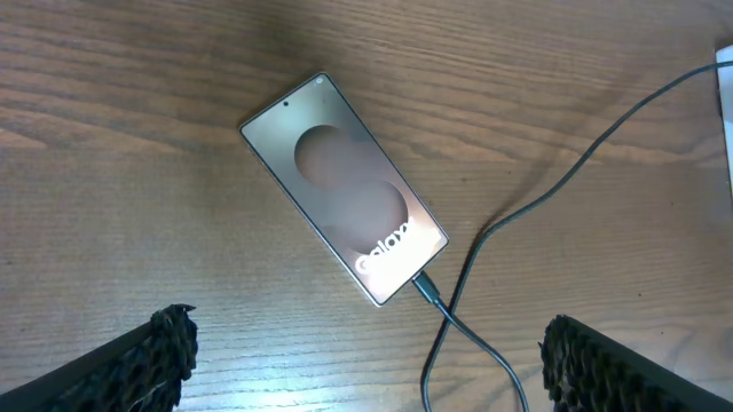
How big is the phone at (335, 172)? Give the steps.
Real span ≈ 16.2 cm
Edges: (280, 98), (412, 277)
Span in the image = √((412 − 280)² + (277 − 98)²) = 222 px
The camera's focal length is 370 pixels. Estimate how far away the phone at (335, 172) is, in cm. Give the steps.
Depth = focal length × real span / span in the image = 370 × 16.2 / 222 = 27.0 cm
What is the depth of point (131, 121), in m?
0.24
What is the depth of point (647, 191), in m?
0.38
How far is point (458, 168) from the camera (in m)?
0.31
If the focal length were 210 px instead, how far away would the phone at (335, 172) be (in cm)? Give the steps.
Depth = focal length × real span / span in the image = 210 × 16.2 / 222 = 15.3 cm
